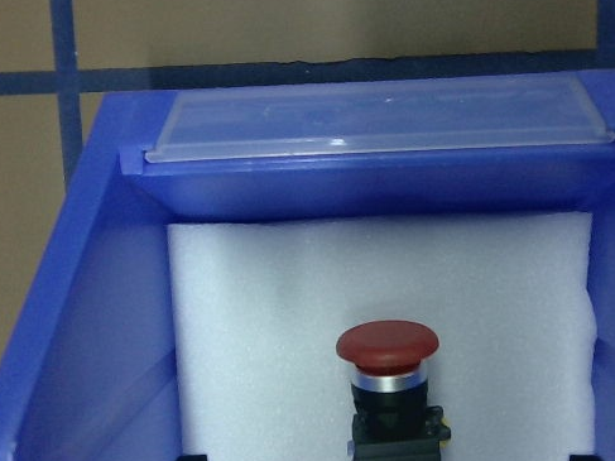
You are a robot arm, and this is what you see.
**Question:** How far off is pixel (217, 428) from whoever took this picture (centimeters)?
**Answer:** 25

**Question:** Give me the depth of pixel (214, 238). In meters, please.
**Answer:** 0.24

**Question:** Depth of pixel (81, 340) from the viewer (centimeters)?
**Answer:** 17

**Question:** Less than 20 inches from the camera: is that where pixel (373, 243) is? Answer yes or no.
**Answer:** yes

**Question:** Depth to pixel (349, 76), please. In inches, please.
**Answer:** 10

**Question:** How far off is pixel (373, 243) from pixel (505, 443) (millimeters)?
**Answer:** 101

